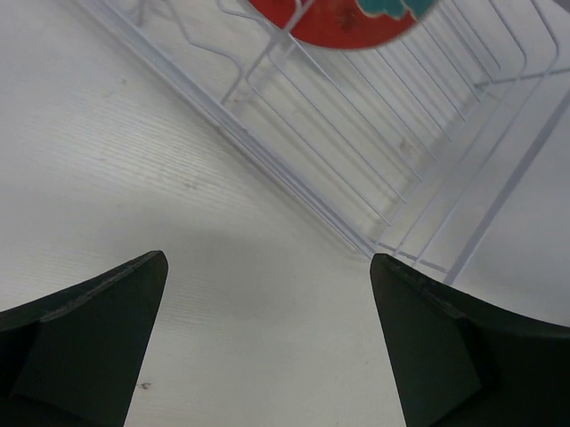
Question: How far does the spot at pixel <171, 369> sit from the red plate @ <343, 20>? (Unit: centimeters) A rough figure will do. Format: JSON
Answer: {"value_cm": 33}

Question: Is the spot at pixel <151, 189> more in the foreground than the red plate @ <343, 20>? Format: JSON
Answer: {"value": false}

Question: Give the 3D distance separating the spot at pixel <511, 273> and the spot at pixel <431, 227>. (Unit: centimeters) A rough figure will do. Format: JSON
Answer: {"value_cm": 15}

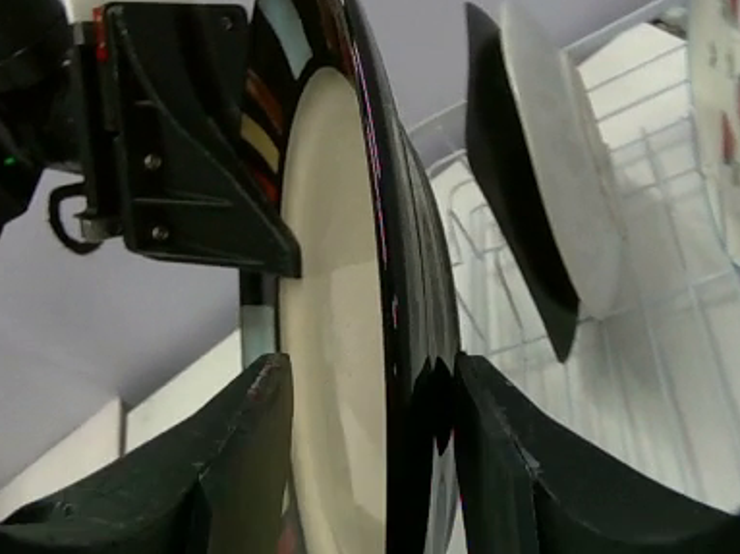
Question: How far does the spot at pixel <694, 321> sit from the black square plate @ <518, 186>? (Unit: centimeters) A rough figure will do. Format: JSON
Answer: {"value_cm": 18}

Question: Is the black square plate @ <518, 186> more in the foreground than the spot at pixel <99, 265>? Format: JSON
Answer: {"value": true}

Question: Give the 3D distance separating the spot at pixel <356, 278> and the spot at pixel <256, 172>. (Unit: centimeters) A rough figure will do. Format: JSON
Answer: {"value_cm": 7}

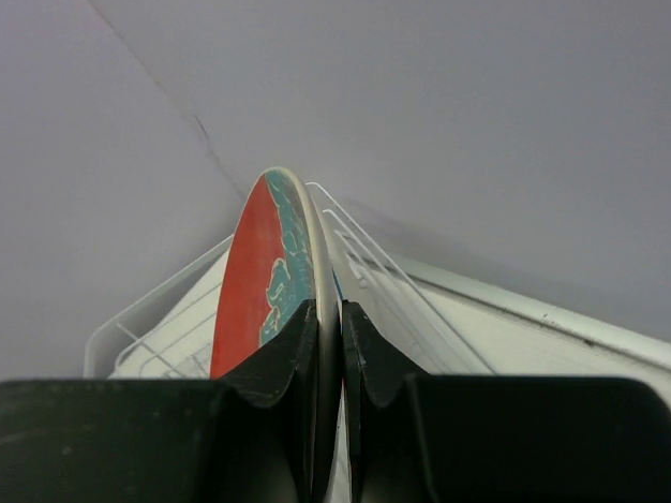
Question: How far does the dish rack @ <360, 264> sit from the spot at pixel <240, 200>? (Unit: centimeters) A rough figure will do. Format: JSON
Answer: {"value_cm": 29}

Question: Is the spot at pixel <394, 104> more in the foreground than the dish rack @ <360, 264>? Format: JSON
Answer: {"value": true}

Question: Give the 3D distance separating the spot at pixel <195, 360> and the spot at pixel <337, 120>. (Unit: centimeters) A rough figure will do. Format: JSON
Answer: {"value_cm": 34}

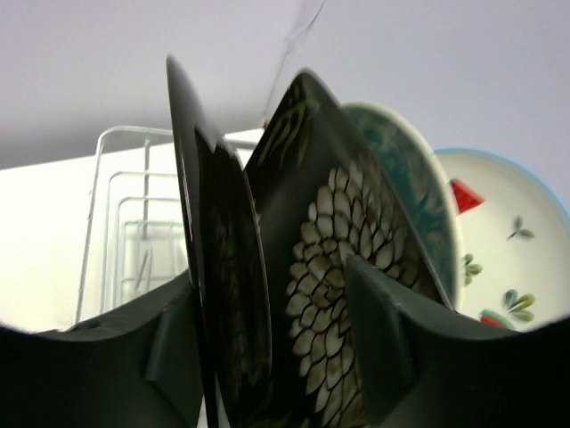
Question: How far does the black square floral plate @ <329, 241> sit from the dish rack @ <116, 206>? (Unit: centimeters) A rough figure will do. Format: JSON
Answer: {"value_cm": 25}

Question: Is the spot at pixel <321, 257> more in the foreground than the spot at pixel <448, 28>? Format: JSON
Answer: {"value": true}

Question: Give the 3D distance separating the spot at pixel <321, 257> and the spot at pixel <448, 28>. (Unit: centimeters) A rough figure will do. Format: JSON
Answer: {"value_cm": 27}

